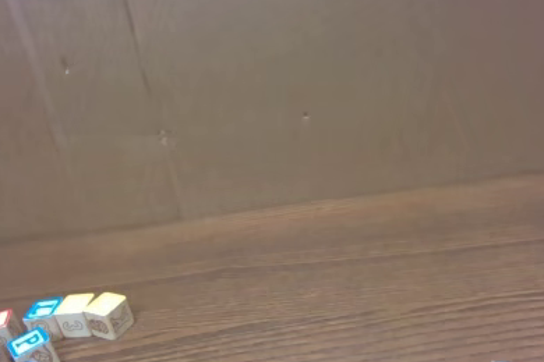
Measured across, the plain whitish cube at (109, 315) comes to 1.8 inches.
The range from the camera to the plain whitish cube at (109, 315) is 16.3 inches.
